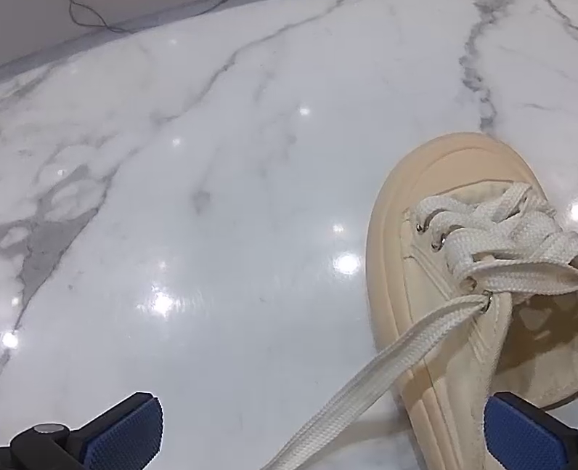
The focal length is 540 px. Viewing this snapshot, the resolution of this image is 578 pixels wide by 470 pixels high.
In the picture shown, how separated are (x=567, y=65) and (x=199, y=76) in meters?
0.33

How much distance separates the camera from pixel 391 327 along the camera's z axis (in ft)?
0.82

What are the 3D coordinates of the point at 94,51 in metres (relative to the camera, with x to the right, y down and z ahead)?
(-0.216, -0.204, 0.548)

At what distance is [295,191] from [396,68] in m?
0.16

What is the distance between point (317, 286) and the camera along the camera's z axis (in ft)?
1.04

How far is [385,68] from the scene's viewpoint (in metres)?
0.44

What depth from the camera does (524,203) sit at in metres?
0.23

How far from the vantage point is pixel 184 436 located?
0.27 meters

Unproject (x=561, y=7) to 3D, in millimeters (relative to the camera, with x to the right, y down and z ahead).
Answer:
(278, -243, 479)

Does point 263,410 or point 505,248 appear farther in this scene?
point 263,410

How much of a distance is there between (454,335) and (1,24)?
162.5cm

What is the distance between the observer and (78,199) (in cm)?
40.2

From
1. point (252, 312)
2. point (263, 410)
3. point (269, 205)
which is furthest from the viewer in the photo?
point (269, 205)

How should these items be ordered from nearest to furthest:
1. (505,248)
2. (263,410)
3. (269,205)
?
(505,248), (263,410), (269,205)

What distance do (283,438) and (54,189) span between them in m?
0.28

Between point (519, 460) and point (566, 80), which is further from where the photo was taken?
point (566, 80)

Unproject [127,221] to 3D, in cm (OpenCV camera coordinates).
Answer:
(-11.6, -1.1, 37.7)

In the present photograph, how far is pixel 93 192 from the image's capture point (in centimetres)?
40.3

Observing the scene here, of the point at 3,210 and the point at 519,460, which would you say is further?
the point at 3,210

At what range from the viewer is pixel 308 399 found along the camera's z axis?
27.5 centimetres

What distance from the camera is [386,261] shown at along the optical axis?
26.7 centimetres

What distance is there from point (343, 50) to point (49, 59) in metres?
1.27

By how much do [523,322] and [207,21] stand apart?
454 millimetres
